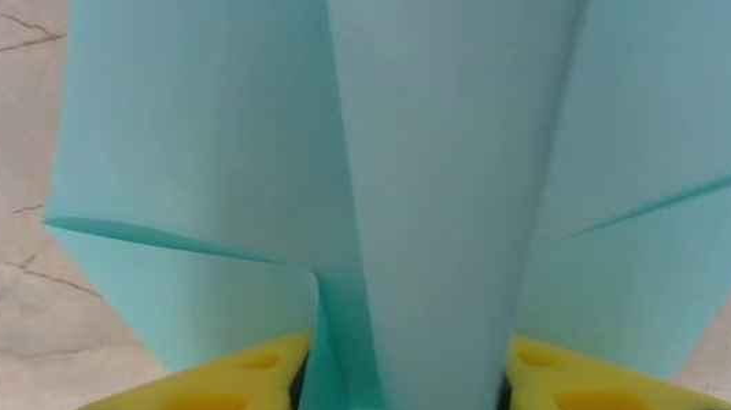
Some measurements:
Prompt: For alignment with the plain turquoise-cyan paper near x=428, y=91, how should the TCP move sideways and vertically in the tool frame? Roughly is fine.
Response: 0.00m right, 0.05m up

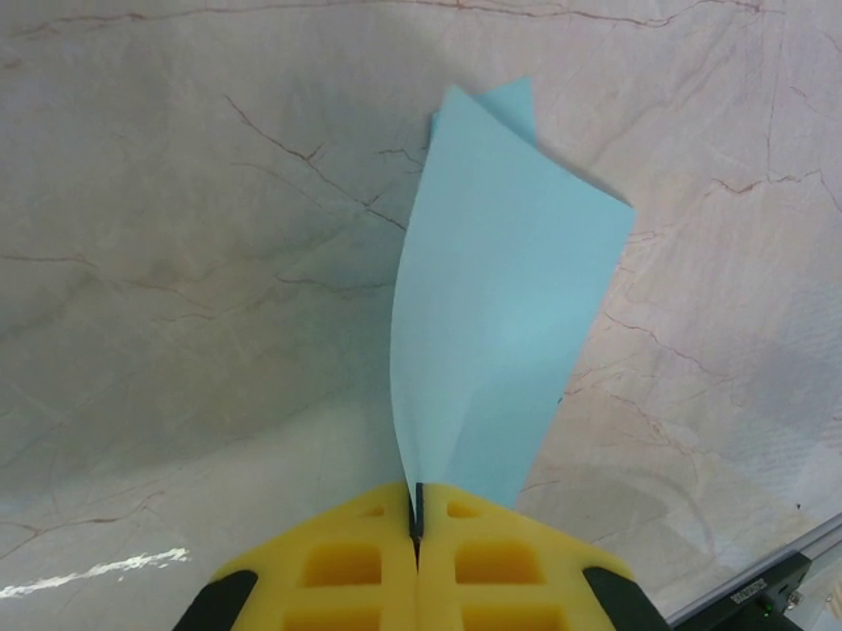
Prompt: For alignment with the plain turquoise-cyan paper near x=513, y=246, how should the TCP move sideways and vertically in the tool frame? Roughly is fine.
Response: 0.02m right, 0.03m up

